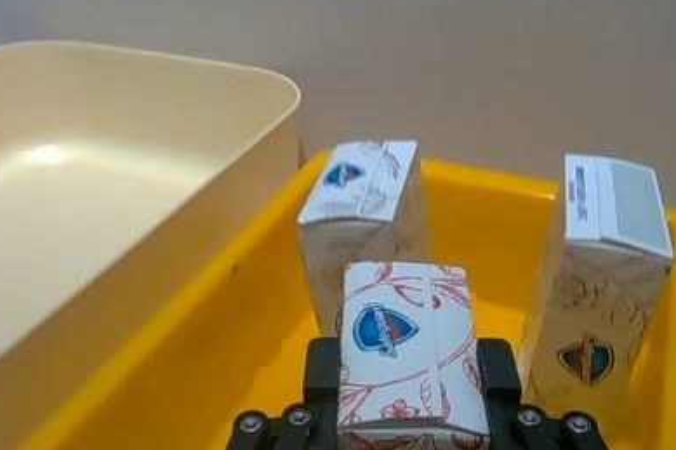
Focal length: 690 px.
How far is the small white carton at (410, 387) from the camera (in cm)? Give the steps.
Real size ~ 3.3 cm
Edge pixels: (340, 384), (482, 392)
Size in the image = sqrt((482 - 340)**2 + (392 - 384)**2) = 142 px
Depth = focal length * real size / size in the image = 690 * 3.3 / 142 = 16.0 cm
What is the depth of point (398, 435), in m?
0.149
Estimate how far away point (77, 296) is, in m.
0.237
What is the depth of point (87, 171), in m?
0.471
